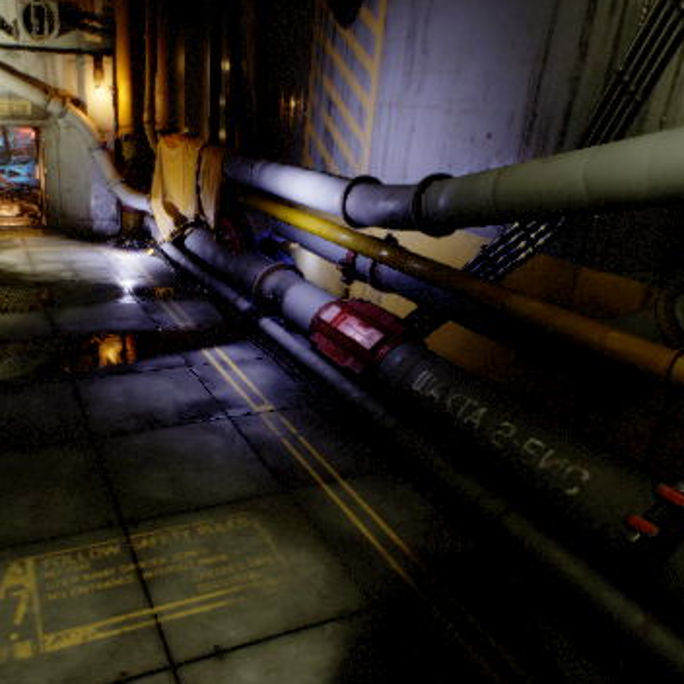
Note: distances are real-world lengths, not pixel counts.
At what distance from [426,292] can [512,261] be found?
0.94 metres

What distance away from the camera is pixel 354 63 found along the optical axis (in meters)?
9.45

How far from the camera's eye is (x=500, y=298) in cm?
589

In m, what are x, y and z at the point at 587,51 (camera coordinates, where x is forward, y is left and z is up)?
(6.24, -2.18, 2.65)

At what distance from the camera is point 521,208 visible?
18.0 feet

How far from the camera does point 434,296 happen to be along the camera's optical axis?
7.20 meters

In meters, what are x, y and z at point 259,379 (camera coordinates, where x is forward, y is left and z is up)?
(7.85, 1.10, -0.49)

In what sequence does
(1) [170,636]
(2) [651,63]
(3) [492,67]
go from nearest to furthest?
(1) [170,636] < (2) [651,63] < (3) [492,67]

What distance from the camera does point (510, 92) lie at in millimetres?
7042

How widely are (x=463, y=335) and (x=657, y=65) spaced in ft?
11.1

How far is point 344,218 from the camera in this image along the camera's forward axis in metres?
7.73

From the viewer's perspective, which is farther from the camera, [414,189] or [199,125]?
[199,125]

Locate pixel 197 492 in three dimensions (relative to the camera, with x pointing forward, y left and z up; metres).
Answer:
(5.42, 1.33, -1.36)

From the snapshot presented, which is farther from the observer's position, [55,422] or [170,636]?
[55,422]

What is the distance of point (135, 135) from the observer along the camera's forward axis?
14.3 m

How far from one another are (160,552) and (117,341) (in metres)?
4.66

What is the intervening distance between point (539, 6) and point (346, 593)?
585 cm

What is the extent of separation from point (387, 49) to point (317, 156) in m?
2.28

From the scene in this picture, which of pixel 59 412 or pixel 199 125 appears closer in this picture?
pixel 59 412

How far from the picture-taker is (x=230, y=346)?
28.9ft

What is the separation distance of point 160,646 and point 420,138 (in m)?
6.76

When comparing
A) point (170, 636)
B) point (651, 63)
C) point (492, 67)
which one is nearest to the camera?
point (170, 636)

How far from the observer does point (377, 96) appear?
29.6 feet
